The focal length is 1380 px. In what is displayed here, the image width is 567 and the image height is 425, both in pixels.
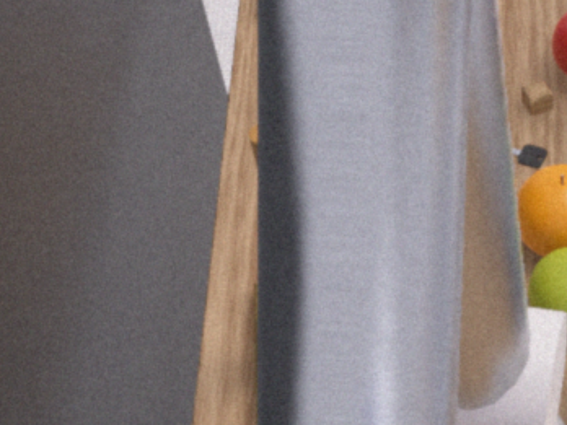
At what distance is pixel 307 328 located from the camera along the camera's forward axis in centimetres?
43.7

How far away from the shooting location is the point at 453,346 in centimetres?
45.4

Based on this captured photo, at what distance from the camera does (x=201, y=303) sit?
136.0 centimetres

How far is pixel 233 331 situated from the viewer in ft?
3.425
